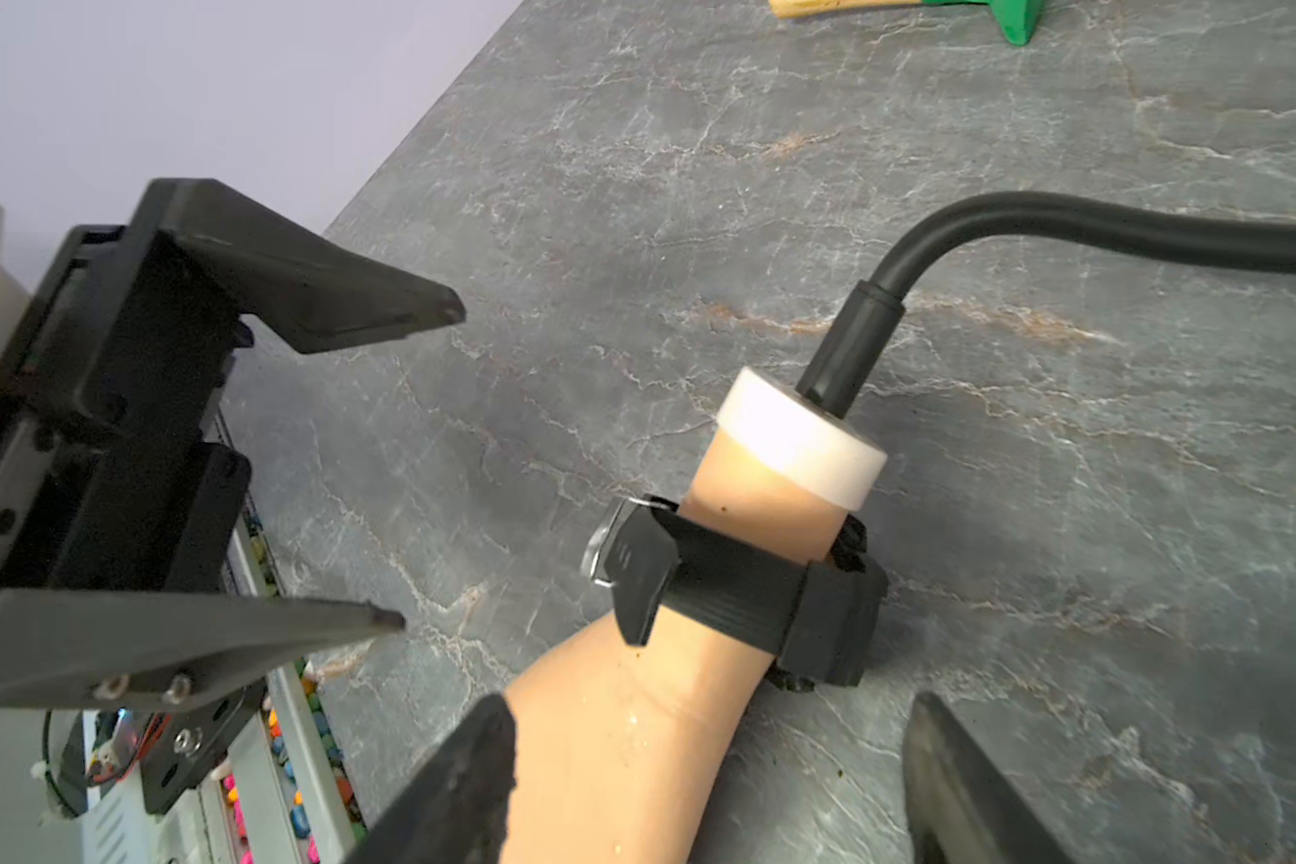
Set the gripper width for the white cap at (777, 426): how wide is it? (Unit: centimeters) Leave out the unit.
1.9

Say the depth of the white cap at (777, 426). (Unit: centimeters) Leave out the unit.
17.4

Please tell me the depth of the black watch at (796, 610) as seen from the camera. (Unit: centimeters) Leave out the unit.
17.0

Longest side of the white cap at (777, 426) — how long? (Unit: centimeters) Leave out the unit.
4.5

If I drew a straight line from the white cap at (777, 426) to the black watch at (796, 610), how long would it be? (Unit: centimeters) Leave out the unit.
4.4

